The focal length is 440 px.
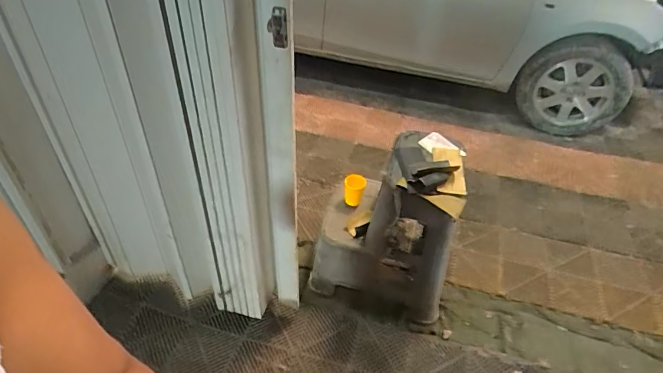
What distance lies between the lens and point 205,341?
1.540m

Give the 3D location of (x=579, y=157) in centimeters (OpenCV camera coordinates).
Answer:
(136.7, -15.8, 245.0)

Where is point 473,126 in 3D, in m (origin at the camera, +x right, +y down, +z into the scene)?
(0.893, -0.377, 2.797)

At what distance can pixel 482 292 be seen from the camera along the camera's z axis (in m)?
1.825

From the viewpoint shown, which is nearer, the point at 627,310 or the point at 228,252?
the point at 228,252

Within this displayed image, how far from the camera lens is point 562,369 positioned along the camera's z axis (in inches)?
61.90

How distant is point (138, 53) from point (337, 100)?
1772 millimetres

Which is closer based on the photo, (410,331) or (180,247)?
(180,247)

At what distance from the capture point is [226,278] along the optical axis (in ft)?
4.827

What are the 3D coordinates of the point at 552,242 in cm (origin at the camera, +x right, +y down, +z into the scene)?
(101.7, 25.6, 204.2)

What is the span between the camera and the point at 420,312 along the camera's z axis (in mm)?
1632

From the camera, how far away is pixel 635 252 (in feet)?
6.570

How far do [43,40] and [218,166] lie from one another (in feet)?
1.699

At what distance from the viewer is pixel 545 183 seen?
8.057 feet

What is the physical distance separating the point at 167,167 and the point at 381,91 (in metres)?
1.814

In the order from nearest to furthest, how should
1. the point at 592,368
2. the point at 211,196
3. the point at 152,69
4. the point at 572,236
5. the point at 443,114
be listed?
the point at 152,69, the point at 211,196, the point at 592,368, the point at 572,236, the point at 443,114

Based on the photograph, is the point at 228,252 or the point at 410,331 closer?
the point at 228,252

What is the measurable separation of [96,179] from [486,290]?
4.945 ft

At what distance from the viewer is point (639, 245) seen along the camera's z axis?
6.651 ft

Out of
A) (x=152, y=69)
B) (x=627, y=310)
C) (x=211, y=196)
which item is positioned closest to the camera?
(x=152, y=69)

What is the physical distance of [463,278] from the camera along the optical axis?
1.878 m

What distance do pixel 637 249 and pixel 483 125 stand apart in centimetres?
110.7

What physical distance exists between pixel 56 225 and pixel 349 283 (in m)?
1.012
